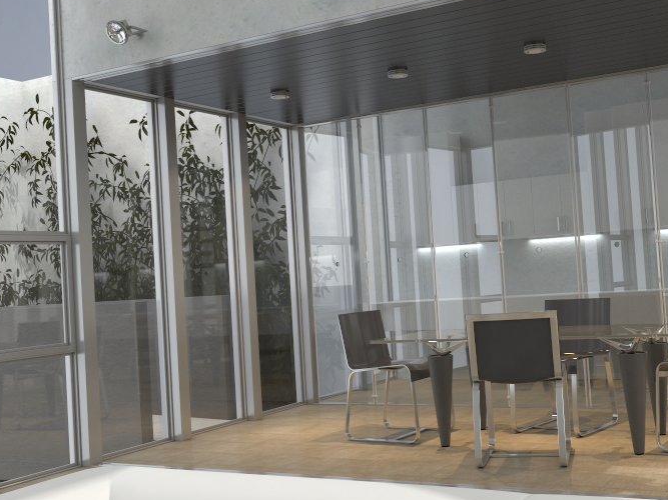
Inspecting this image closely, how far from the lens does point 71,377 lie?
6309 millimetres

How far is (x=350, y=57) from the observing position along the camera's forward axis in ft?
20.0

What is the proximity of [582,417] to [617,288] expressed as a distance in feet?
3.56

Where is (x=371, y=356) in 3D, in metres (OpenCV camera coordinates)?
(0.28, 0.81, 6.78)

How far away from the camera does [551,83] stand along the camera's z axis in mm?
7260

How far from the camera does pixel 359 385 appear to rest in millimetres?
8292

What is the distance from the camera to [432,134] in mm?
7915

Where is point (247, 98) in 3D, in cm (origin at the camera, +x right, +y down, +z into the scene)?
(-70, -123, 729)

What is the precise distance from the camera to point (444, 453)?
5785 millimetres

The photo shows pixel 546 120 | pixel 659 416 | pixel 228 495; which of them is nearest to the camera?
pixel 228 495

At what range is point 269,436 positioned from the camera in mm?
6940

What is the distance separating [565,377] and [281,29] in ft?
9.28

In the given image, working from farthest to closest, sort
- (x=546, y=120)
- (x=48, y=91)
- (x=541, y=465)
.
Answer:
(x=546, y=120) > (x=48, y=91) > (x=541, y=465)

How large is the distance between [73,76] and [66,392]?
2.19 m

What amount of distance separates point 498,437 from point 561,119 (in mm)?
2745

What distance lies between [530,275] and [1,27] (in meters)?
4.41

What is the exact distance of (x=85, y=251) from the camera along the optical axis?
6.34 metres

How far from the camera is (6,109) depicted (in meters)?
6.02

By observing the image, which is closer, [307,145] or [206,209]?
[206,209]

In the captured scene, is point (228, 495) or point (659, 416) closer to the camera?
point (228, 495)

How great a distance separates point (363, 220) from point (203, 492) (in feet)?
20.3

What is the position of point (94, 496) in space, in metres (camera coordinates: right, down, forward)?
(-0.59, 0.62, 2.28)

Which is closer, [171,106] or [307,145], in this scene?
[171,106]
